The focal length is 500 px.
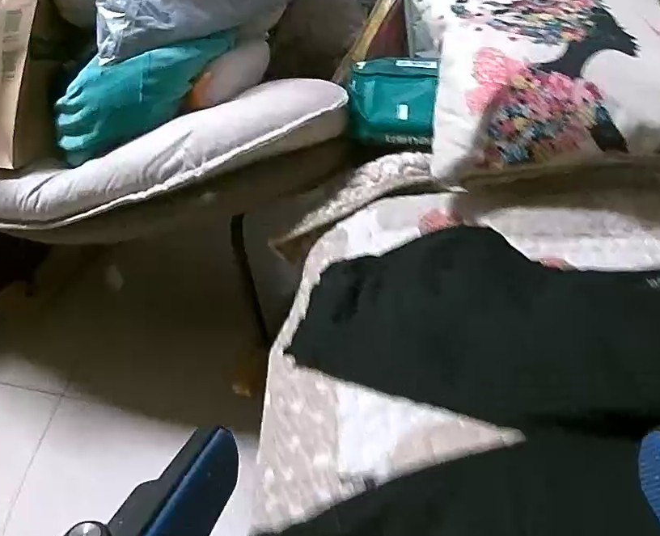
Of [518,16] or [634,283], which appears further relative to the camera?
[518,16]

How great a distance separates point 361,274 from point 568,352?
189mm

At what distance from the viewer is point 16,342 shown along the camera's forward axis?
0.924 m

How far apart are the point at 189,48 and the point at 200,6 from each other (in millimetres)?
68

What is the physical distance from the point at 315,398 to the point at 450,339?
112mm

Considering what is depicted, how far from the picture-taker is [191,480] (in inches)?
3.66

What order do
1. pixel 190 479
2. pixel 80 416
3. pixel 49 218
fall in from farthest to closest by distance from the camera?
1. pixel 80 416
2. pixel 49 218
3. pixel 190 479

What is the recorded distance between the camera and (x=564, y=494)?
253 millimetres

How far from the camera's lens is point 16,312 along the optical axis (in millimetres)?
999

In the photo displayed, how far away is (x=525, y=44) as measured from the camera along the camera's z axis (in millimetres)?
461

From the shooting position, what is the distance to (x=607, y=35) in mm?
442

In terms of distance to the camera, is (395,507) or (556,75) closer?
(395,507)

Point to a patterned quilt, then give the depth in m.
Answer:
[360,428], 0.331 m

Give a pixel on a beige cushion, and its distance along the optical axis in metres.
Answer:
(147,163), 0.513 metres

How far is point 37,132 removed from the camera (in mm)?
571

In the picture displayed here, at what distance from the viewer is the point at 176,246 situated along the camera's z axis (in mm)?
1175

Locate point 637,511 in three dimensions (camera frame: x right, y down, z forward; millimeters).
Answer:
(181, 151, 234)

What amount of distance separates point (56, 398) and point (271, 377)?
597 mm

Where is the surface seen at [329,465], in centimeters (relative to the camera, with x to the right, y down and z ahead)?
(-0.4, 13.1, 31.6)
